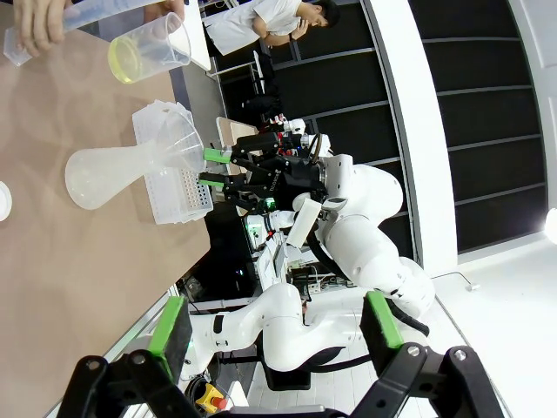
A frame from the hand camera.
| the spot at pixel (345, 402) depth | 2.603 metres |
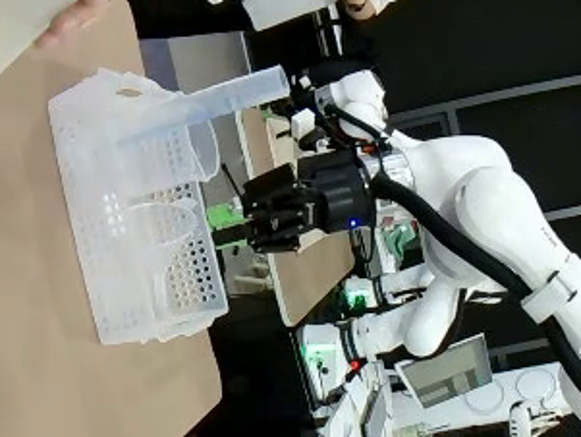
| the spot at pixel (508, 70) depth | 4.758 metres |
